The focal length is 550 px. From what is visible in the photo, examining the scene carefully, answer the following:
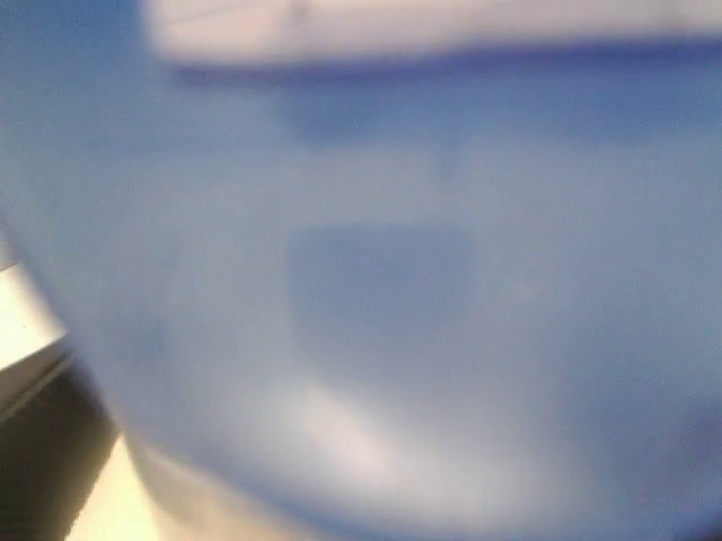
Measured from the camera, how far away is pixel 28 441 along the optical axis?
8.9 centimetres

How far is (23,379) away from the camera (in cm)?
8.8

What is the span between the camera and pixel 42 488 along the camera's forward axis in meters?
0.093

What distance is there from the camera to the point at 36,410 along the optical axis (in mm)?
92

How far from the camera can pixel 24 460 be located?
0.088 metres

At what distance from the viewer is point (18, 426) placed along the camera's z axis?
0.281 ft

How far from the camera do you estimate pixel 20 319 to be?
305 mm

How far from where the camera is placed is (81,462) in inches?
4.08
